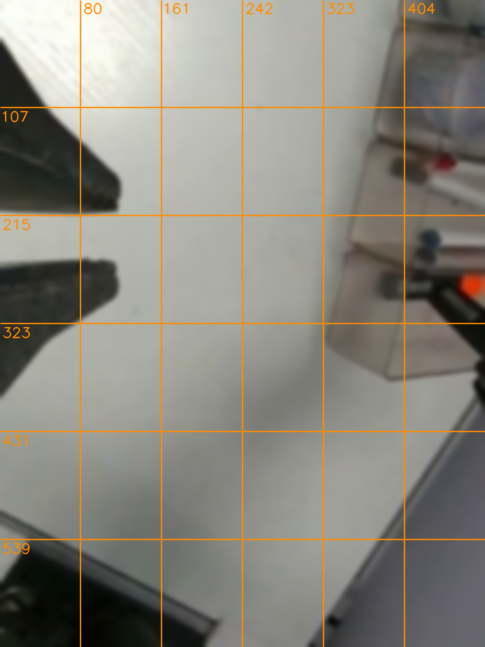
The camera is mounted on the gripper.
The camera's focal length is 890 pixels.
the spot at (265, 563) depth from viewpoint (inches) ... 27.6
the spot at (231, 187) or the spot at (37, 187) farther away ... spot at (231, 187)
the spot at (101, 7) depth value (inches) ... 17.8
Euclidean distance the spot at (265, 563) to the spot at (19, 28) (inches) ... 17.6
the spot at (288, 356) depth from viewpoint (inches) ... 25.0
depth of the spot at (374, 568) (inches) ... 32.9
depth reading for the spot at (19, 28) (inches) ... 16.9
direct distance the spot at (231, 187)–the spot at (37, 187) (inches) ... 17.0
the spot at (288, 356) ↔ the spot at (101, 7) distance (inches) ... 11.1
